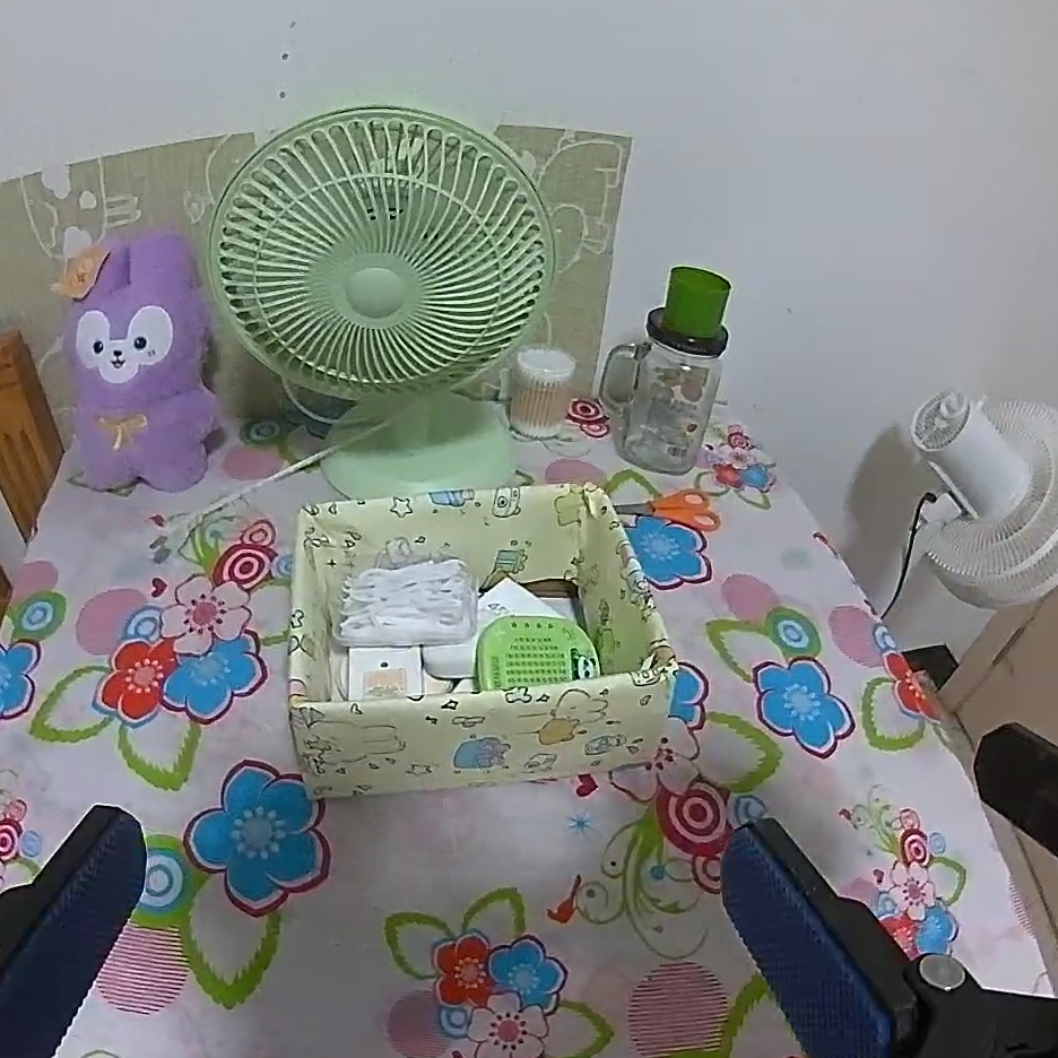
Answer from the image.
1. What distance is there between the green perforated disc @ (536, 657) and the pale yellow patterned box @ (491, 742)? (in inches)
2.8 inches
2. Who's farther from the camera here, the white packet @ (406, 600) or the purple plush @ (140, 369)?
the purple plush
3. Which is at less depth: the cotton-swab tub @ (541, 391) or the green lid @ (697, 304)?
the green lid
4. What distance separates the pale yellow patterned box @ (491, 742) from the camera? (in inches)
13.9 inches
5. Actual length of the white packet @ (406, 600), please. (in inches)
3.3 inches
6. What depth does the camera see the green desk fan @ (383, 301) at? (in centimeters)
38.4 centimeters
